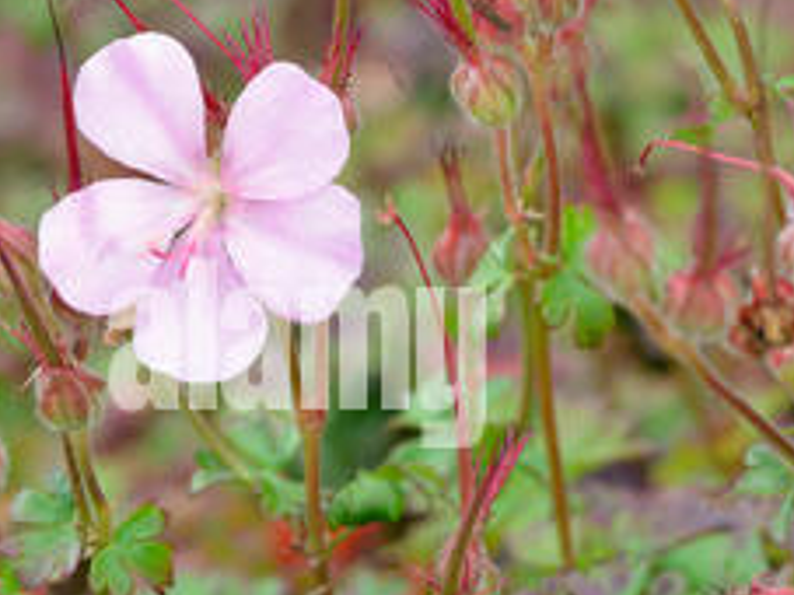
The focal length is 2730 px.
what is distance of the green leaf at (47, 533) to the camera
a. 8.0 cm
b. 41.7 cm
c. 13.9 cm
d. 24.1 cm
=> d
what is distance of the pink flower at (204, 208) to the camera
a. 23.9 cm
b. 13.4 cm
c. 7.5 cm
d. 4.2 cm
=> a
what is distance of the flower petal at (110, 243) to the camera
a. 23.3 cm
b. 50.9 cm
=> a
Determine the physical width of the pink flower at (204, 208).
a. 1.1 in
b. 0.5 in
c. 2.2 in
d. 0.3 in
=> a
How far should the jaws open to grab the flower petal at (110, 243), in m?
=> 0.010 m
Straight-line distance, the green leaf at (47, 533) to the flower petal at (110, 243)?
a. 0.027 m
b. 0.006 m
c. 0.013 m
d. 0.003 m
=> a
